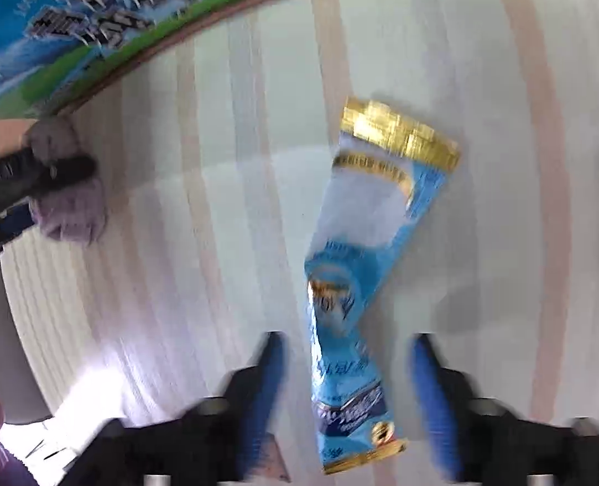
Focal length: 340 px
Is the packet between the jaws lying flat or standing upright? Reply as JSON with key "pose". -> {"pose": "lying flat"}
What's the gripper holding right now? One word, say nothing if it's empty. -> Nothing
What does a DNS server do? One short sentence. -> It translates domain names into IP addresses.
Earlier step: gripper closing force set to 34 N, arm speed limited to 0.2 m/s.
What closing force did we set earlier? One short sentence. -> The closing force was set to 34 N.
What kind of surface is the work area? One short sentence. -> It's a pale surface with soft coloured stripes.
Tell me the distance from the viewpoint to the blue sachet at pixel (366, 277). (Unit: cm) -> About 14.1 cm
